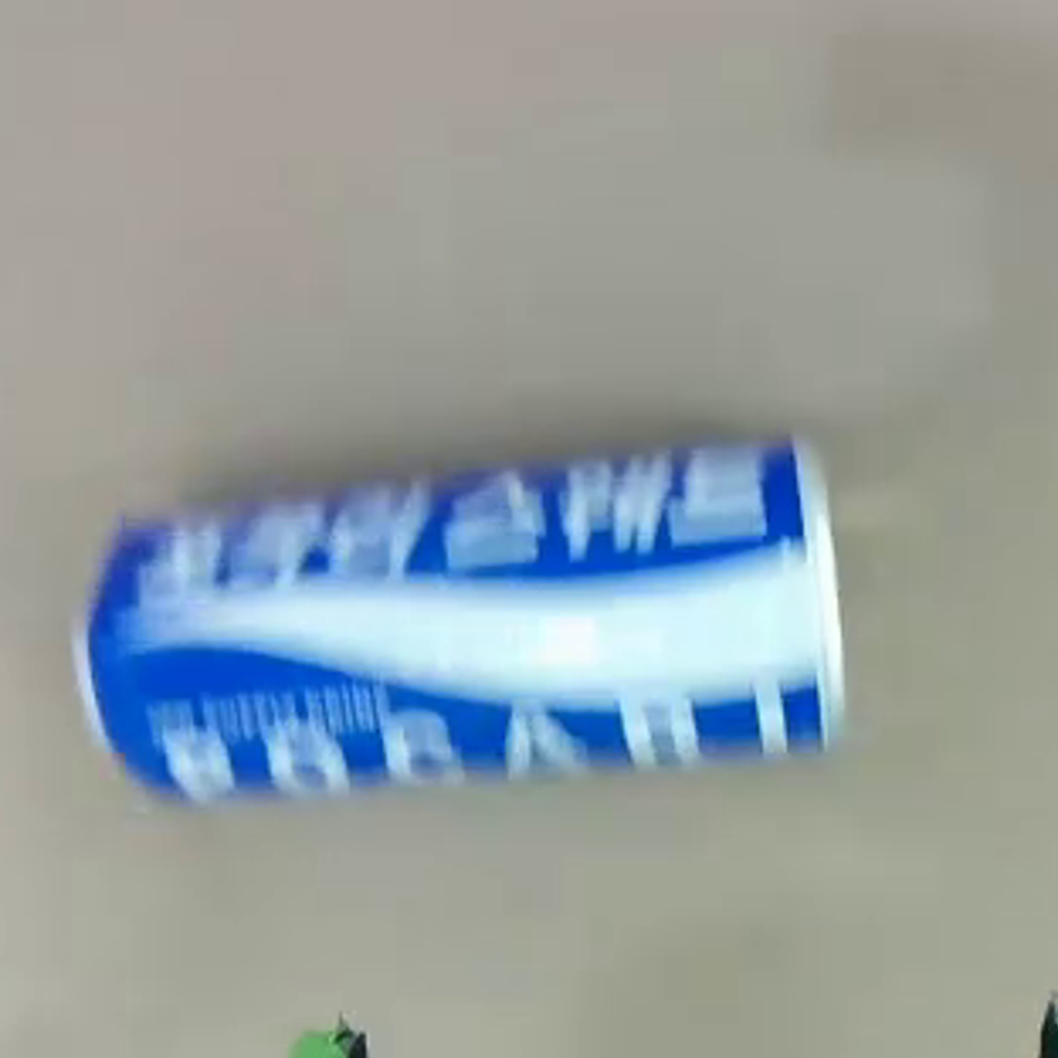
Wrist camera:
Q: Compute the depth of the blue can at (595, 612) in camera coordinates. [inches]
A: 7.8
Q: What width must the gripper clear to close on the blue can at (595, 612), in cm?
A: 5.3
